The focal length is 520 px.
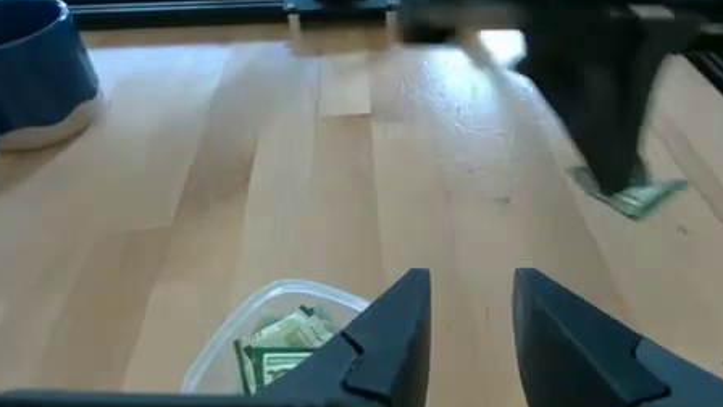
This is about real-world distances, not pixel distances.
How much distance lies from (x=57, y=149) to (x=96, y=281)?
16.1 centimetres

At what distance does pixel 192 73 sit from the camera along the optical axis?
1.741 ft

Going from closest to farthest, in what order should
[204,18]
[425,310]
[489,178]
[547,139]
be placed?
[425,310] < [489,178] < [547,139] < [204,18]

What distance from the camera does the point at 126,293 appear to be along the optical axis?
329 mm

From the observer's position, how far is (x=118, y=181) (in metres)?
0.409

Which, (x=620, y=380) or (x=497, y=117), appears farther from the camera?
(x=497, y=117)

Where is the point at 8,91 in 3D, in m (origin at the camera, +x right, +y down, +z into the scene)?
(-0.256, -0.082, 0.401)

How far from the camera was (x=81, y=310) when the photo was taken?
1.053 ft

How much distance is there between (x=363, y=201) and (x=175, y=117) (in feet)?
0.661

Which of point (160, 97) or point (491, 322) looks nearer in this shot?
point (491, 322)

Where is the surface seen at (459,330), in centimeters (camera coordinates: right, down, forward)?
(5.7, 7.3, 29.7)

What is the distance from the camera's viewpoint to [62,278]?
33.9 cm

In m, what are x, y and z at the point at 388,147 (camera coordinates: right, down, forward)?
(0.023, -0.046, 0.429)

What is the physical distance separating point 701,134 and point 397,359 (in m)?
0.468

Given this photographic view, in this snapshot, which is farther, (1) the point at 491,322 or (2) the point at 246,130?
(2) the point at 246,130

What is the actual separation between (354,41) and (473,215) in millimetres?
292

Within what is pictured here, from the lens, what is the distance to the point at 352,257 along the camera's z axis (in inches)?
13.48

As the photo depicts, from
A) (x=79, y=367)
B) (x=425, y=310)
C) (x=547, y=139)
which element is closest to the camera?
(x=425, y=310)

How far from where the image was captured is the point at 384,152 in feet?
1.391

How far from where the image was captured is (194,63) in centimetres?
54.5

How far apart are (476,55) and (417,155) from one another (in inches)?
7.30

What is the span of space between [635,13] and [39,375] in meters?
0.348

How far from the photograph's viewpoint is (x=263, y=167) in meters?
0.415
